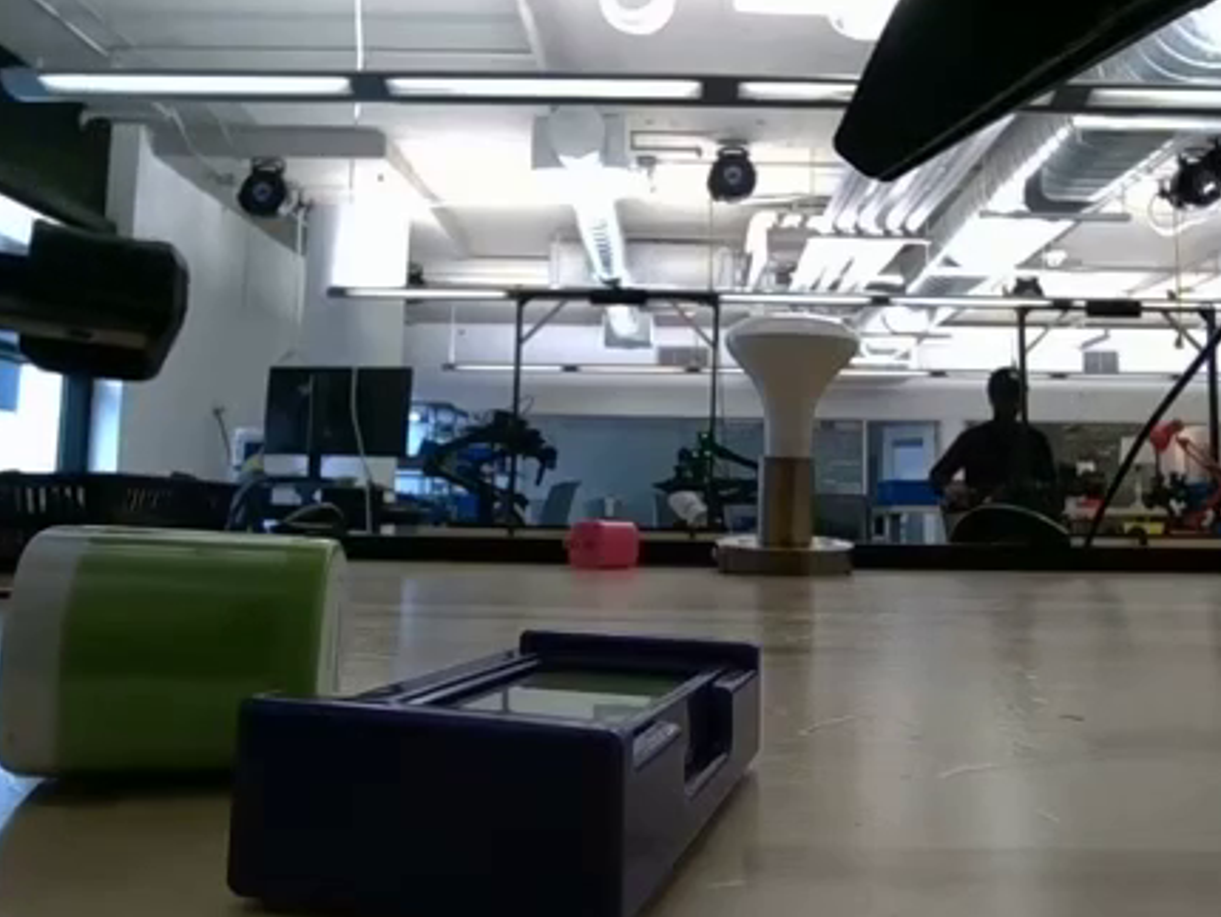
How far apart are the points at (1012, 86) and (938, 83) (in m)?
0.012
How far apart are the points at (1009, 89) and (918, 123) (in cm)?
1.6
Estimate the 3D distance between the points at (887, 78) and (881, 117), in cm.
0.7
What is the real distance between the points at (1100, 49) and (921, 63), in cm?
4.1
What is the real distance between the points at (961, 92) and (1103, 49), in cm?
3.9
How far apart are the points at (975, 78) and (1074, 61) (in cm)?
3.3
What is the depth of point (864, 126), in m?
0.174
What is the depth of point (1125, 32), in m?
0.177
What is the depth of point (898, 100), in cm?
16.9
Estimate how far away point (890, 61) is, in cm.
16.7
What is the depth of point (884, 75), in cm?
16.9
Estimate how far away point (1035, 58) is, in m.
0.156
